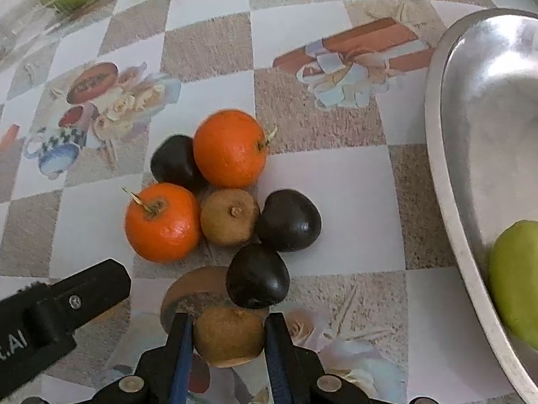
[request] Tell me if the small orange at pixel <162, 217> would slide into a 0.08 m opening without touching the sides.
a. Yes
b. No
[reply] a.
[request] What depth would a depth sensor at the camera report for the small orange at pixel <162, 217>?
a. 0.62 m
b. 1.35 m
c. 0.13 m
d. 0.29 m
[reply] c.
